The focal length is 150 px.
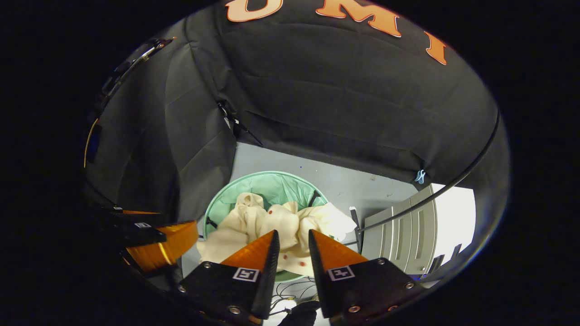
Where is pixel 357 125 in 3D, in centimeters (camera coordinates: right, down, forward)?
(34.0, -24.1, 67.4)

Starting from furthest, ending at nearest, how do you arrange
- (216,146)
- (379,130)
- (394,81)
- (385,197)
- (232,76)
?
(385,197) → (216,146) → (379,130) → (232,76) → (394,81)

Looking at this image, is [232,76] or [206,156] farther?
[206,156]

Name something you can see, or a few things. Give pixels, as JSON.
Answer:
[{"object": "hamper", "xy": [267, 184]}]

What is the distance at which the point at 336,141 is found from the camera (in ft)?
2.623

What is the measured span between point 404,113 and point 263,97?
2.415ft

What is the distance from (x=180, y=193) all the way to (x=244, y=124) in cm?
60.3

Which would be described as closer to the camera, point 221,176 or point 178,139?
point 178,139

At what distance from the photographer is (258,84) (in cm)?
59.9

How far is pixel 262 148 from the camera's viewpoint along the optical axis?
3.376 feet

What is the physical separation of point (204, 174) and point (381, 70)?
1089 millimetres

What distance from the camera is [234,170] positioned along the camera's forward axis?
94.5 centimetres

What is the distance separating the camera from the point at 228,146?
2.762ft

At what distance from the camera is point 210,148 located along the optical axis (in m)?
0.744

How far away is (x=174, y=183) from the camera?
1.936 ft

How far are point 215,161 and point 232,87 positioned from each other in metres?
0.498

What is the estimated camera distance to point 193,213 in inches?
27.46

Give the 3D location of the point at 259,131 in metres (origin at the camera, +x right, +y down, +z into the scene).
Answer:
(-0.193, -0.240, 0.828)
